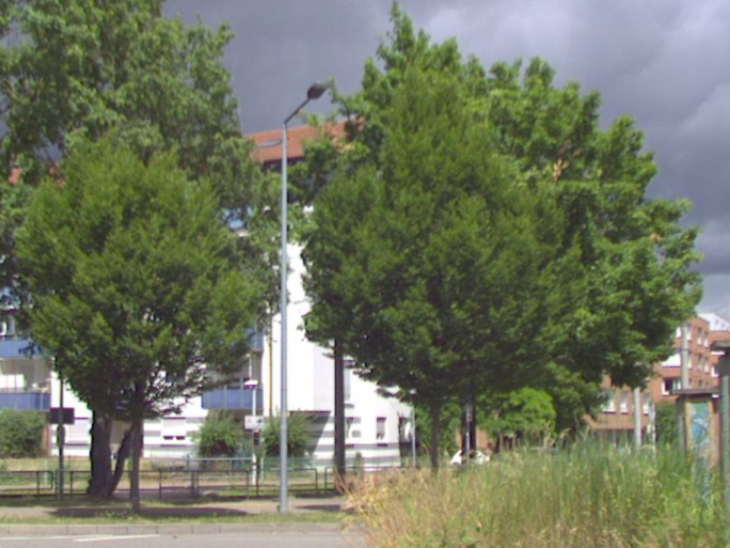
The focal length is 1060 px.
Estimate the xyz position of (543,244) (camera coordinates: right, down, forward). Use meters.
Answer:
(3.58, -0.56, 22.38)

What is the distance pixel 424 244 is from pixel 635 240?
15740mm

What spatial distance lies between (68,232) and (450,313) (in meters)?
7.32

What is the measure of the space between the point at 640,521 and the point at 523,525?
89 centimetres

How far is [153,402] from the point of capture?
19.6m

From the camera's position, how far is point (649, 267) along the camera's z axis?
28348mm

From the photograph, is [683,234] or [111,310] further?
[683,234]

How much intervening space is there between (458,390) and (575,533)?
16.1m

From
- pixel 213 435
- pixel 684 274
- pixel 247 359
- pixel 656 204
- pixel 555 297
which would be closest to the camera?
pixel 247 359

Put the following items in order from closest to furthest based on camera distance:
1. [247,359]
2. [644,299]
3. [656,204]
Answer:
[247,359] → [644,299] → [656,204]

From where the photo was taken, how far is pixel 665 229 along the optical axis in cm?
3491

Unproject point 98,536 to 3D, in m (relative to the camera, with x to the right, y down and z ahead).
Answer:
(-4.50, 4.29, 17.32)

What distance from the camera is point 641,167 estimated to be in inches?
1384

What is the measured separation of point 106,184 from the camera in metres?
18.8

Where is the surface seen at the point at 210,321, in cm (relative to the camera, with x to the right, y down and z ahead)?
(-298, 88, 2037)

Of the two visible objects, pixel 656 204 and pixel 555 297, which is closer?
pixel 555 297

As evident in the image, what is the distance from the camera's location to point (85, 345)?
18.3 m

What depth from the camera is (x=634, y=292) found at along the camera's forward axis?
28774 mm

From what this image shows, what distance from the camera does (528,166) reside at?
29.9 metres

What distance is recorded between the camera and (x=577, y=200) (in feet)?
97.5

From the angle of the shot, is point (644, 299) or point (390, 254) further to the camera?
point (644, 299)

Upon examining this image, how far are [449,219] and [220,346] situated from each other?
4959 millimetres

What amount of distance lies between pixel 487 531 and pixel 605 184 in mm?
31315
